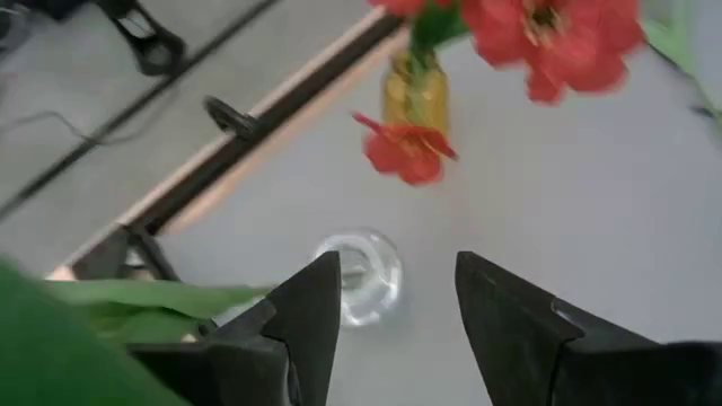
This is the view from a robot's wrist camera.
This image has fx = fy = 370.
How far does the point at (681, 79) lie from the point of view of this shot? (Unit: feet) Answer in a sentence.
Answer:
It's about 1.2 feet away.
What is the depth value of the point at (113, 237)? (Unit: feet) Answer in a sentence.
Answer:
The point at (113, 237) sits about 1.2 feet away.
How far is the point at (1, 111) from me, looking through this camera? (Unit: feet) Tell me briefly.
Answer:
Depth: 5.8 feet.
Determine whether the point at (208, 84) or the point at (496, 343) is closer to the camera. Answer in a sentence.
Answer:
That would be the point at (496, 343).
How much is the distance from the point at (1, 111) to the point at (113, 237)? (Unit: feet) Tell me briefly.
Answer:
About 7.1 feet, straight-line.
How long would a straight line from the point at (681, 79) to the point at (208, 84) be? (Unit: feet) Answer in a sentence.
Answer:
They're about 5.6 feet apart.
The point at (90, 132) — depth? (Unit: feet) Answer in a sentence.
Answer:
The point at (90, 132) sits about 5.4 feet away.
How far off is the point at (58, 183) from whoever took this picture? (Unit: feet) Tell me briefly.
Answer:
Roughly 5.1 feet.
